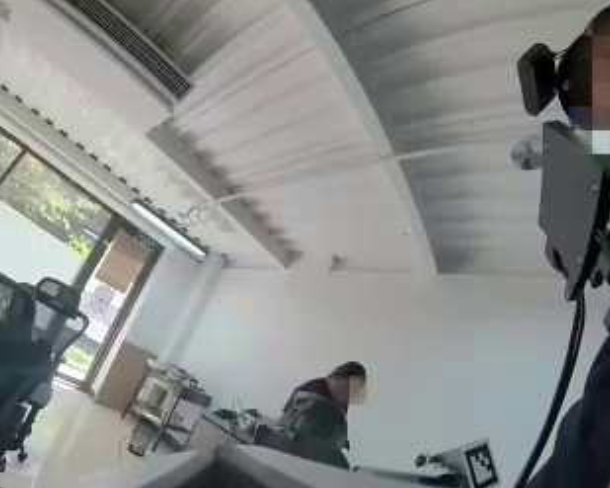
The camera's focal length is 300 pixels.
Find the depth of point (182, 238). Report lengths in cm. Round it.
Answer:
488 cm
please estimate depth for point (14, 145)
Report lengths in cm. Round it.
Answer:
372 cm
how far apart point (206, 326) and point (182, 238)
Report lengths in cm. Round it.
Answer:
204 cm
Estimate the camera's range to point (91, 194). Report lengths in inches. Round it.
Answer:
194 in
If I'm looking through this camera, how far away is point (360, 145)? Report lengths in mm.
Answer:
2992 mm
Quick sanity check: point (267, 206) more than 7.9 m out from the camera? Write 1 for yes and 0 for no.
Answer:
0
